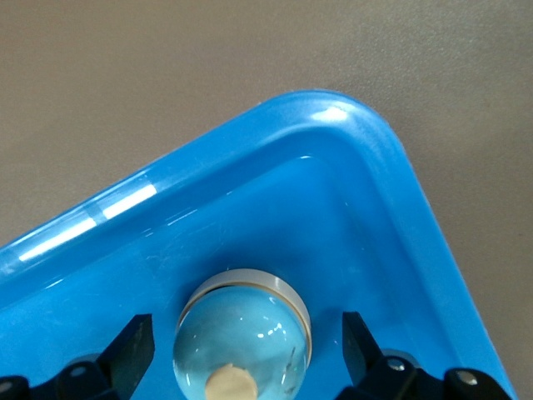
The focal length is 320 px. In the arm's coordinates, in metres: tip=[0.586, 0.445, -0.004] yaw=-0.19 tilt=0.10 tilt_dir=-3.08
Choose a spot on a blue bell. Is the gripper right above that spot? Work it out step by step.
Blue bell: at (243, 337)
Where the gripper would land: (247, 318)
Offset right in the picture ≈ 0.005 m
Offset up in the picture ≈ 0.012 m, after correcting for the viewing angle (in raw pixels, the point is below the landing spot)
Picture right, in the arm's axes = (cos(yaw), sin(yaw)) = (cos(-0.19), sin(-0.19)) = (0.982, -0.189)
Picture up, in the arm's axes = (-sin(yaw), cos(yaw)) = (0.189, 0.982)
Move = offset right × picture right + offset up × picture up = 0.005 × (0.982, -0.189) + 0.012 × (0.189, 0.982) = (0.007, 0.011) m
Target = tip + move = (0.586, 0.445) + (0.007, 0.011) = (0.593, 0.456) m
Length of the move = √(0.007² + 0.011²) = 0.013 m
Lined up (within 0.02 m)? 0.013 < 0.02, so yes
